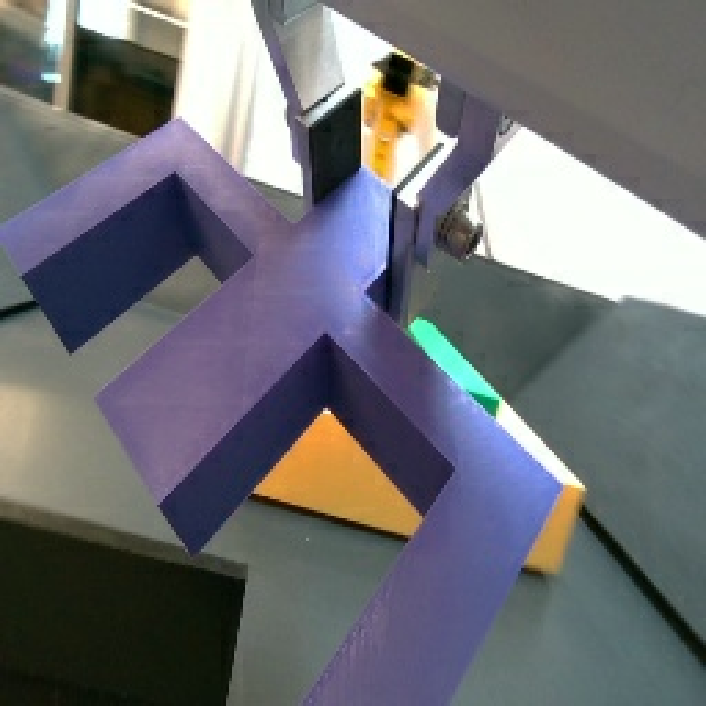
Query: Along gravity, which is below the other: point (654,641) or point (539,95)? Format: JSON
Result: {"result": "point (654,641)"}
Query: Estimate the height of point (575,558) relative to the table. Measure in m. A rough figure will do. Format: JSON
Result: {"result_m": 0.00}
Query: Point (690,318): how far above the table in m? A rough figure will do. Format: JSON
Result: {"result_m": 0.15}
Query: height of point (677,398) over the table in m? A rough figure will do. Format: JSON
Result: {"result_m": 0.10}
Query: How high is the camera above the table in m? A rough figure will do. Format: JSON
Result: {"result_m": 0.14}
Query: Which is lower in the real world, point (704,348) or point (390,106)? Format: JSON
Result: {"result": "point (704,348)"}
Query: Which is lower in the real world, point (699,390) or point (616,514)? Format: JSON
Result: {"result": "point (616,514)"}
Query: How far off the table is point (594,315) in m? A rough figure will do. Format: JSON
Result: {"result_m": 0.13}
